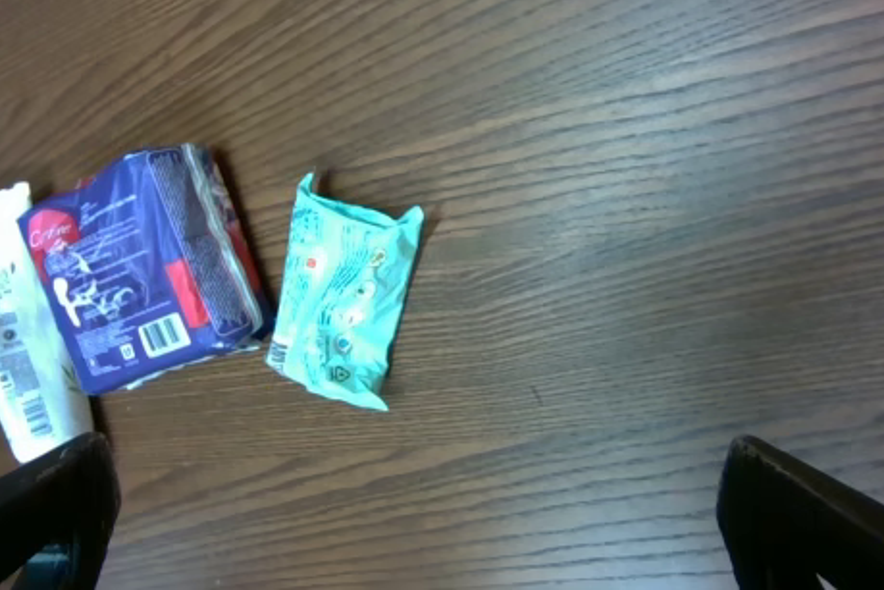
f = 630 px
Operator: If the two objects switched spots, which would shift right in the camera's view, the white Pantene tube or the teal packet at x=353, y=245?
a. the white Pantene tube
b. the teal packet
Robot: a.
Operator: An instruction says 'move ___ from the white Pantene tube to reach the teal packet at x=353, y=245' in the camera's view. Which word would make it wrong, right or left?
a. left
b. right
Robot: a.
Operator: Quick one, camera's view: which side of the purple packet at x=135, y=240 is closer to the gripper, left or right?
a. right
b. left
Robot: a.
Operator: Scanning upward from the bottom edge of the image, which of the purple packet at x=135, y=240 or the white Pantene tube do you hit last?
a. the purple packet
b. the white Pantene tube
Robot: a.
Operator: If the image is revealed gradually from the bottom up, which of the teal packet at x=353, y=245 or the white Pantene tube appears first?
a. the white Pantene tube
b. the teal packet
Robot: a.
